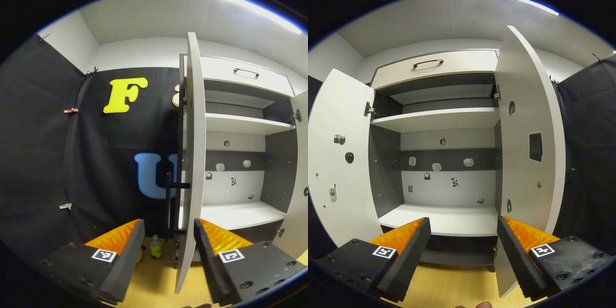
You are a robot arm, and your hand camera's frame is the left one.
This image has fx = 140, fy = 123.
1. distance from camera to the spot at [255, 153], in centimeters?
63.1
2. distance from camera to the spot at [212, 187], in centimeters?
67.0
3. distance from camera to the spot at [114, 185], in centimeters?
82.5
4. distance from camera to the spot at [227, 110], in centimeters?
64.5
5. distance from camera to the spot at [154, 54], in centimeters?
87.6
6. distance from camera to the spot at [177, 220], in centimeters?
39.4
